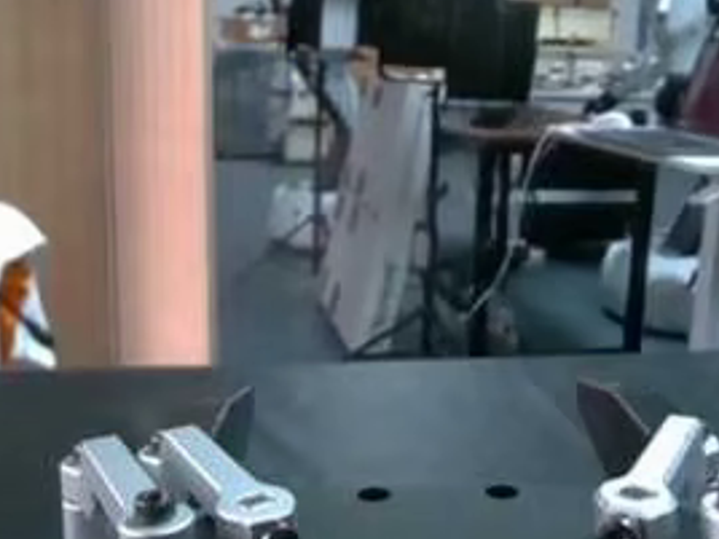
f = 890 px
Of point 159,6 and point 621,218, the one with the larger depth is point 621,218.
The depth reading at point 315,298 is 3.38 m.
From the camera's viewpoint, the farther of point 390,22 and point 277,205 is point 277,205.
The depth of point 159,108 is 1.62 m.
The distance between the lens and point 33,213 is 1.84 m.
